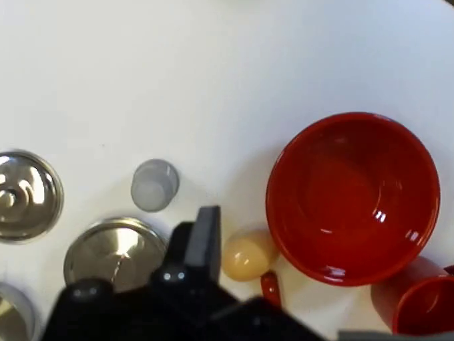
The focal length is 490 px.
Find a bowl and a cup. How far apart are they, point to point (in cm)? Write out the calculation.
Bowl: pixel (353, 190), depth ≈ 50.8 cm
Cup: pixel (427, 301), depth ≈ 52.0 cm
Difference across the image ≈ 14.2 cm
Depth difference = 52.0 - 50.8 = 1.2 cm
Straight-line distance = sqrt(difference across the image^2 + depth difference^2) = sqrt(14.2^2 + 1.2^2) = 14.3 cm
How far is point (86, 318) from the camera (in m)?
0.10
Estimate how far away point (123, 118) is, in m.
0.49
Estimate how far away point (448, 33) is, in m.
0.50
